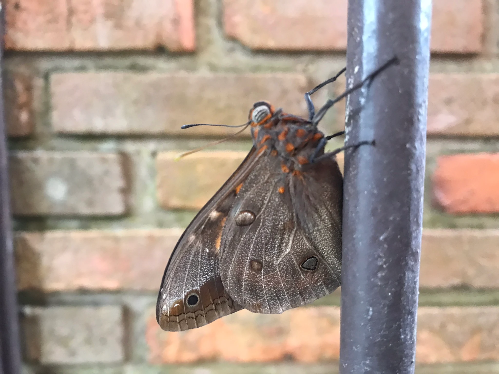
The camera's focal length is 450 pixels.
In camera coordinates, the red brick seen at <166, 100> has a depth of 0.368 meters.
The spot at pixel <27, 309> sits 0.395 meters from the camera.
The range from the camera to the spot at pixel <287, 47> is 0.359 meters.
The spot at pixel <111, 200> has a depth from the camera of 0.378 meters.
As the crow flies, the red brick seen at <166, 100> to the spot at pixel <287, 47> is 0.108 meters.
